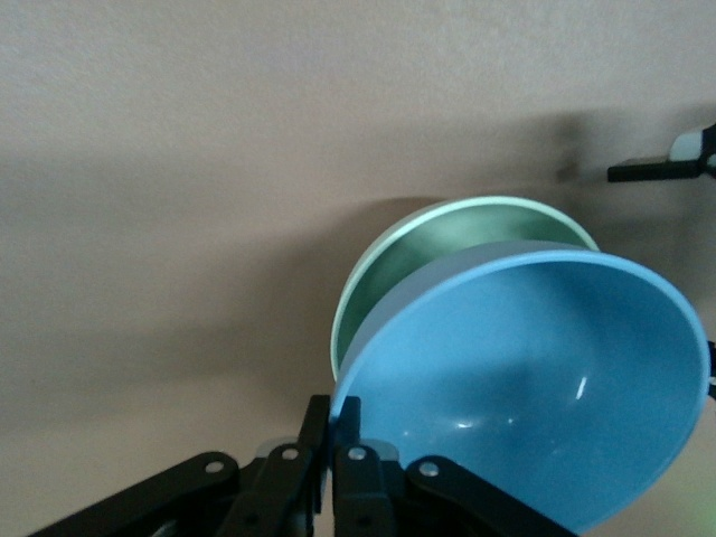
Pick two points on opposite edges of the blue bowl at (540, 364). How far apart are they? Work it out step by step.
Real span ≈ 12.7 cm
Edge pixels: (373, 308), (691, 430)
Span in pixels = √((691 - 373)² + (430 - 308)²) = 341 px
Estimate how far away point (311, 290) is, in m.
0.233
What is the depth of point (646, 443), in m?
0.172
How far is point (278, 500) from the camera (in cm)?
9.2
